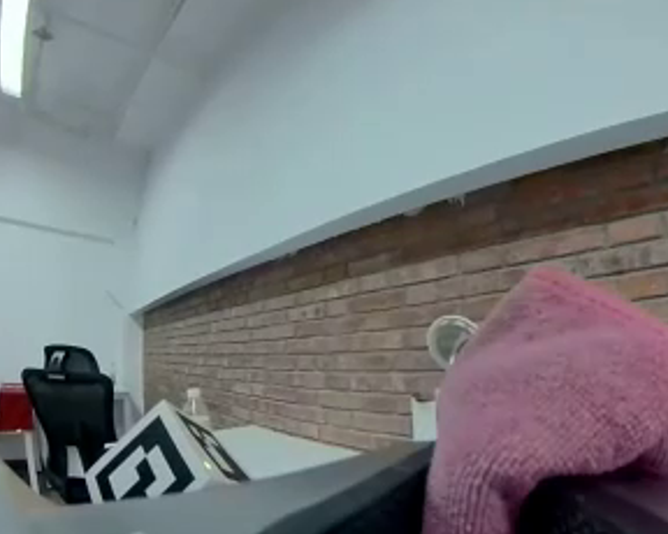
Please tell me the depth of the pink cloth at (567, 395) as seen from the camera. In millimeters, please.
63mm
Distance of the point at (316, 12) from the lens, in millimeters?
1487mm
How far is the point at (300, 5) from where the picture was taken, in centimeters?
167cm
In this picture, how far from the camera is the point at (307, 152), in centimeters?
122cm
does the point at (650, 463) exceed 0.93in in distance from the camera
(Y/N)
Y
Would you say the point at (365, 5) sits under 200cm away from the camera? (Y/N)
Y
